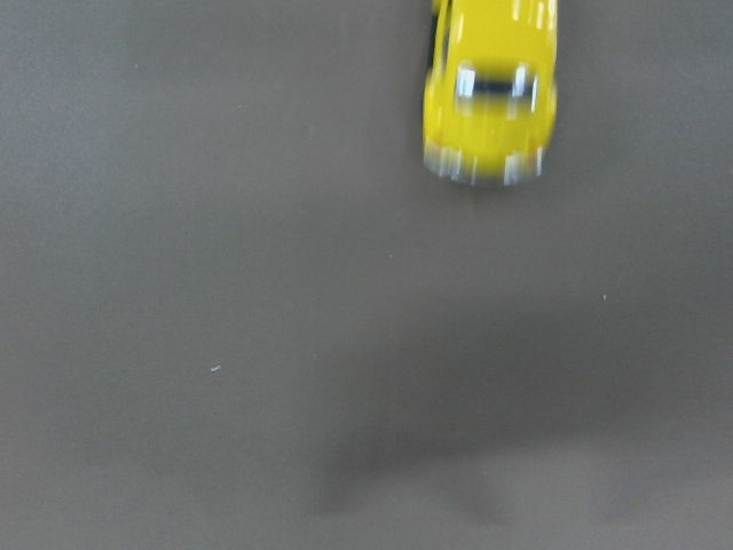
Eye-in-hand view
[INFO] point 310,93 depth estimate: 0.22 meters
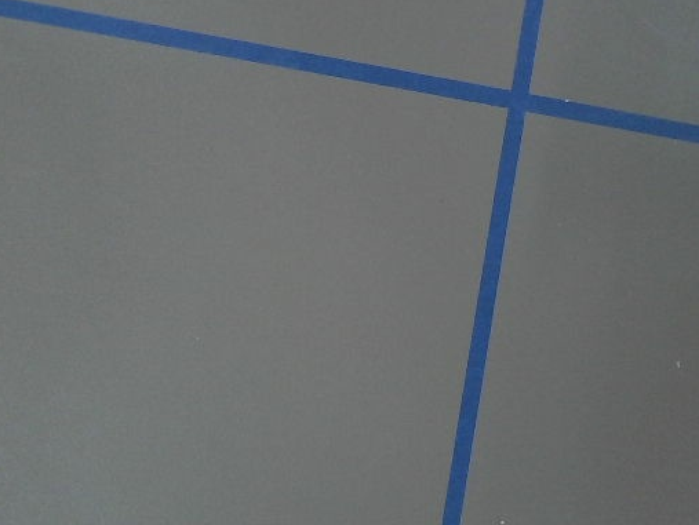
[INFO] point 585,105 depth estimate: 0.35 meters
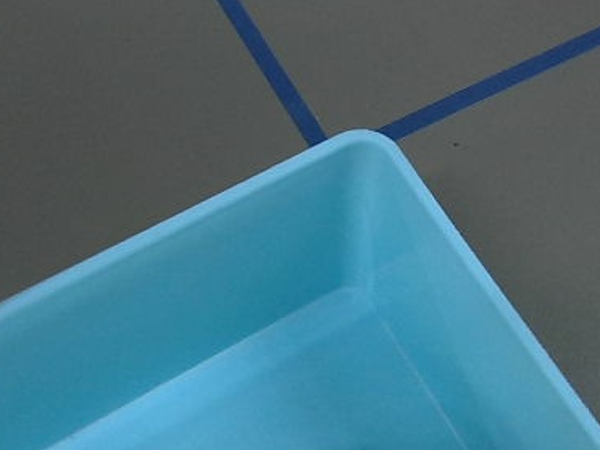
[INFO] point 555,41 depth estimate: 0.38 meters
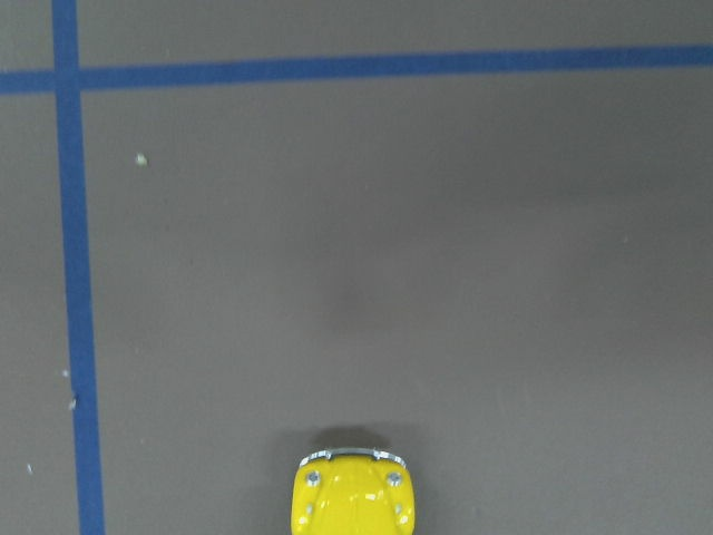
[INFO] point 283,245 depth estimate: 0.22 meters
